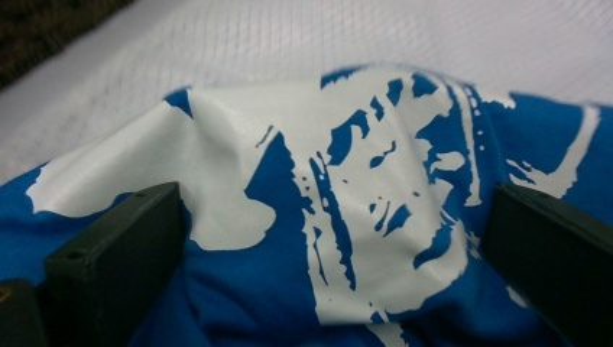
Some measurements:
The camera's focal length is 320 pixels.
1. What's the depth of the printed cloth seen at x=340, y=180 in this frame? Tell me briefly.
Estimated at 0.080 m.
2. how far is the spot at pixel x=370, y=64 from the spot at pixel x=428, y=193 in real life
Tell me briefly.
My estimate is 0.112 m.
